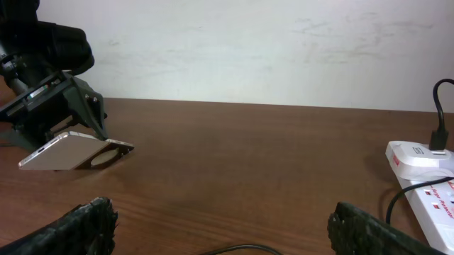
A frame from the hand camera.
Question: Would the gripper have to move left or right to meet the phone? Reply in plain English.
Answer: For the phone, it's left.

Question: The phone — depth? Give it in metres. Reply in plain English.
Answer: It's about 0.285 m away.

